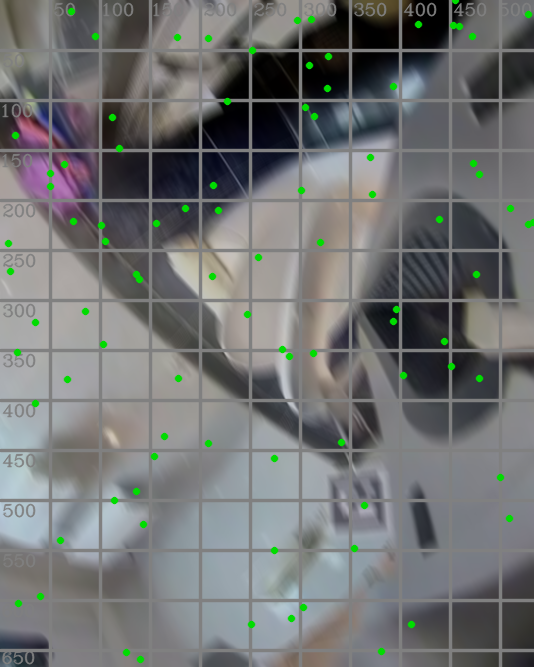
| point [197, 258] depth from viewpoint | 391 mm |
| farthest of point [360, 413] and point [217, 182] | point [217, 182] |
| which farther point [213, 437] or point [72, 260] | point [213, 437] |
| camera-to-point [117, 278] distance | 369 mm |
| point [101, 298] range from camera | 355 mm |
